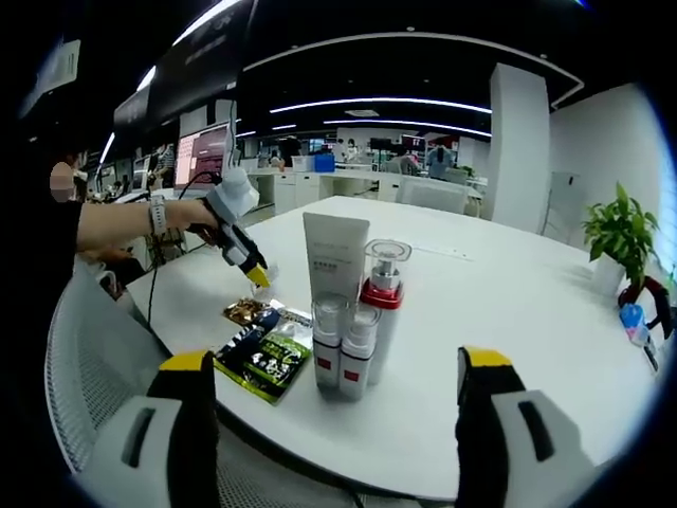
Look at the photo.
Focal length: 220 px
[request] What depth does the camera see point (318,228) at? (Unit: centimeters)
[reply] 19.3 cm
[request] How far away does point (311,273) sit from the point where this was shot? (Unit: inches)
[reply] 8.2 in
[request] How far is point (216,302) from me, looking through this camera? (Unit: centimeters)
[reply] 36.0 cm
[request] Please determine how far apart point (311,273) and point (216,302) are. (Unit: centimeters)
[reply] 25.8 cm
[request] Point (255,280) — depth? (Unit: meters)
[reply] 0.356 m
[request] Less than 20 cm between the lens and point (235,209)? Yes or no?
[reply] no
